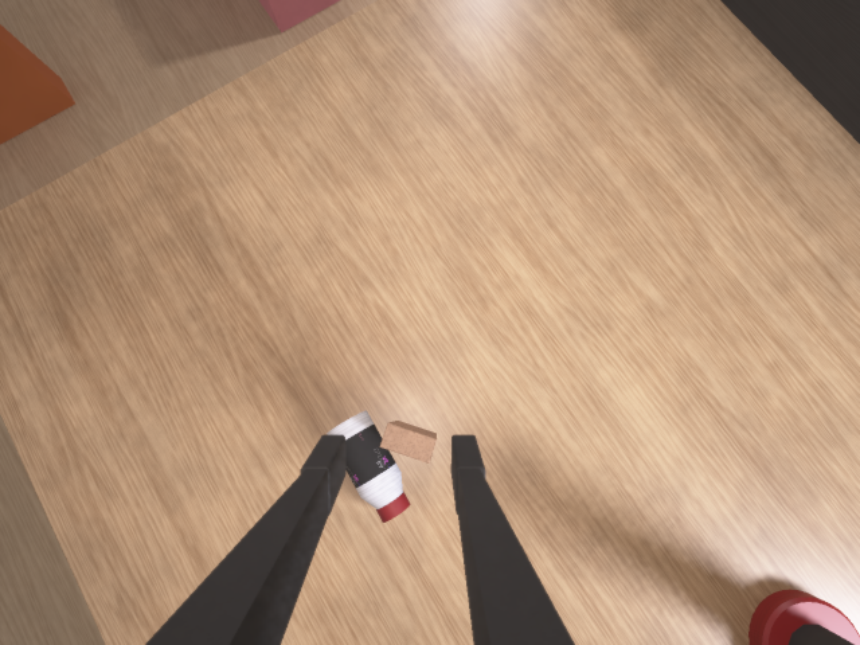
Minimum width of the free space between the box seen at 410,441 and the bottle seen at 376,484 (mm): 5
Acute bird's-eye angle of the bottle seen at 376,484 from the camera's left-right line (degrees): 59
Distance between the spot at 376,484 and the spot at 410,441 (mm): 75
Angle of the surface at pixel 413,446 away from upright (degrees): 90
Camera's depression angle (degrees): 79
